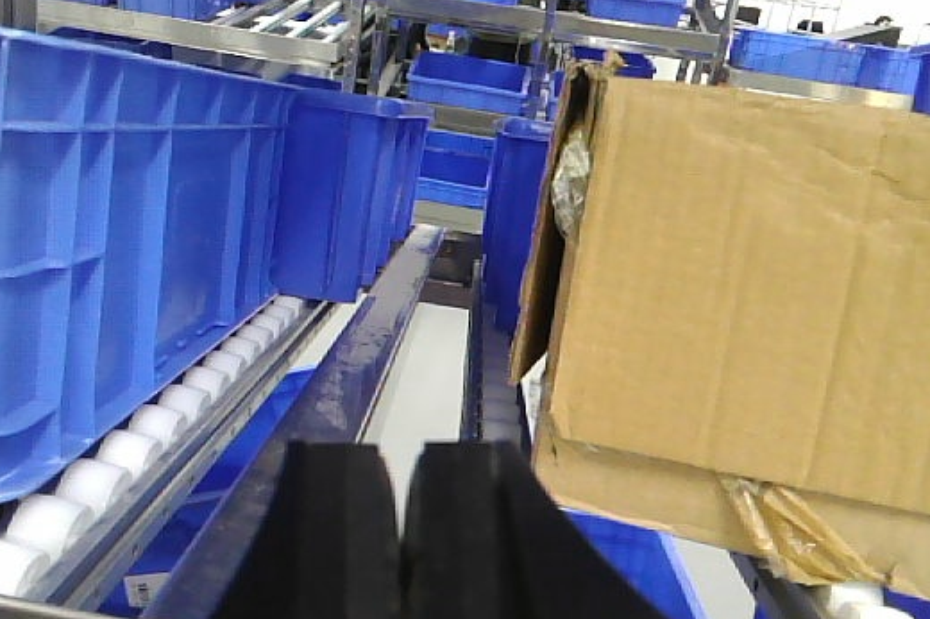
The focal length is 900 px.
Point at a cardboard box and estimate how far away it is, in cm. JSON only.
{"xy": [755, 340], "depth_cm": 36.6}
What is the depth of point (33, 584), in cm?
30.5
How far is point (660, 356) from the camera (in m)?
0.375
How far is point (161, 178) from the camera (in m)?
0.411
